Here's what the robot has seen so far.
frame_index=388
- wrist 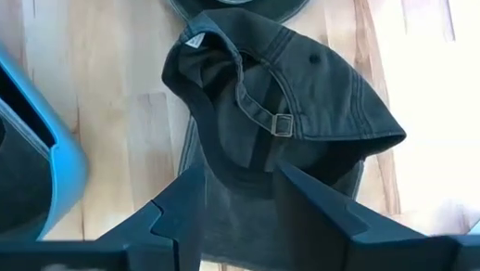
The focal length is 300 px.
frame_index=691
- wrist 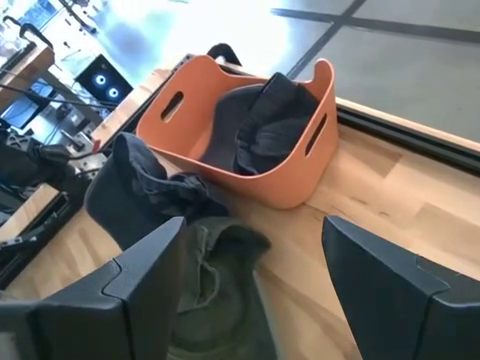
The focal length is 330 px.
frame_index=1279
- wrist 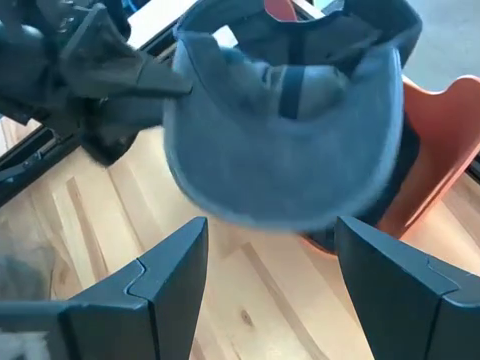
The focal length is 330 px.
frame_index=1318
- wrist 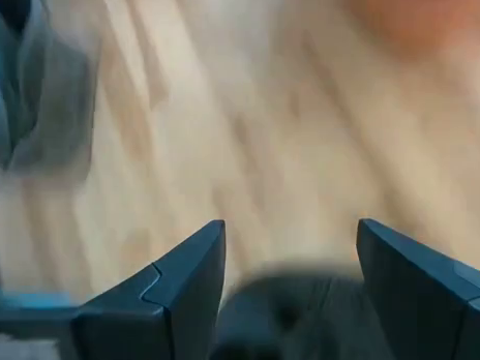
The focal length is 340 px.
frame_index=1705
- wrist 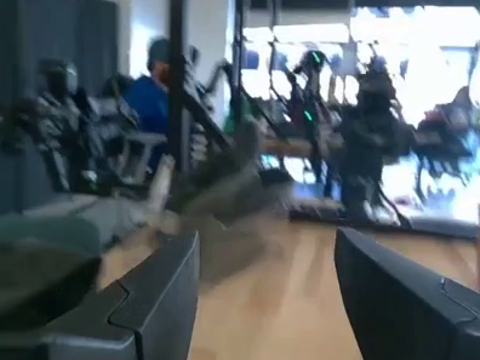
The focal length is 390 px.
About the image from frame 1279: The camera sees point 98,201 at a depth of 47.9 cm.
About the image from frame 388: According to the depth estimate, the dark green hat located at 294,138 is 30.5 cm from the camera.
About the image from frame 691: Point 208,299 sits 39.7 cm from the camera.
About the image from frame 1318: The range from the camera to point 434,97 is 32.3 cm.
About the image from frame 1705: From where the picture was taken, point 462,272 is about 58.8 cm away.
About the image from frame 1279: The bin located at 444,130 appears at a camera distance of 29.5 cm.
